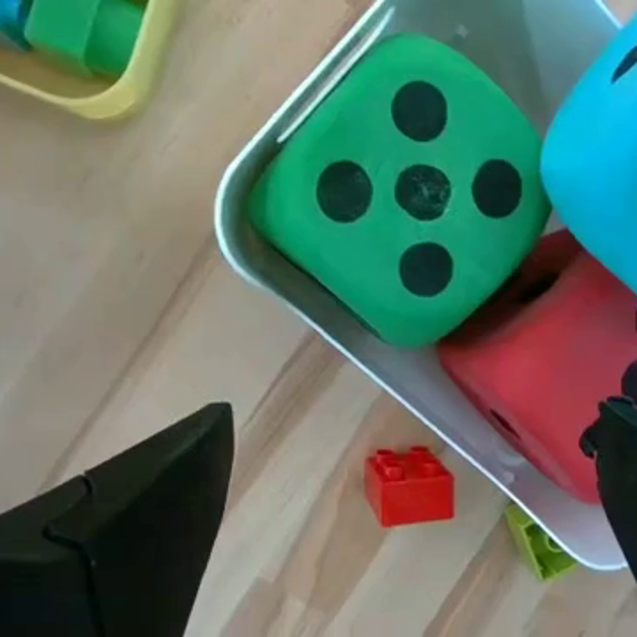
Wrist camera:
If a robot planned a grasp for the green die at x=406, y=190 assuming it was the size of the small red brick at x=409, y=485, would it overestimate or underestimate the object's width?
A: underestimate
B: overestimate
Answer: A
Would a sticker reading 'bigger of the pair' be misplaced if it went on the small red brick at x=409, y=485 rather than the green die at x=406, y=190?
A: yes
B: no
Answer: A
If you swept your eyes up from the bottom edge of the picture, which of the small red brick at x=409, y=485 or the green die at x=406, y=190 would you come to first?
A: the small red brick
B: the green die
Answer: A
